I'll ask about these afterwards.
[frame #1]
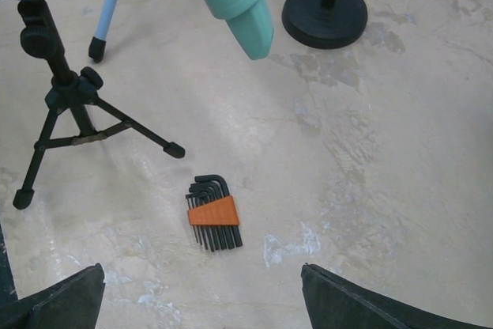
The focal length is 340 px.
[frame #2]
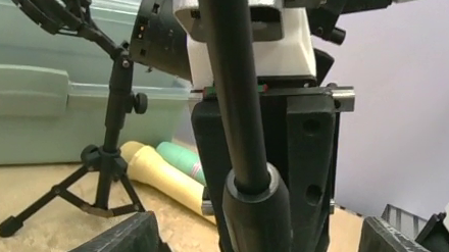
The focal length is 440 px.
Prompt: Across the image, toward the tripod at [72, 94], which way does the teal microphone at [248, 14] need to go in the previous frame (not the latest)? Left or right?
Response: left

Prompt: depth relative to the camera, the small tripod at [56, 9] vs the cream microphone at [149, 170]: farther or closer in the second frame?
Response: closer

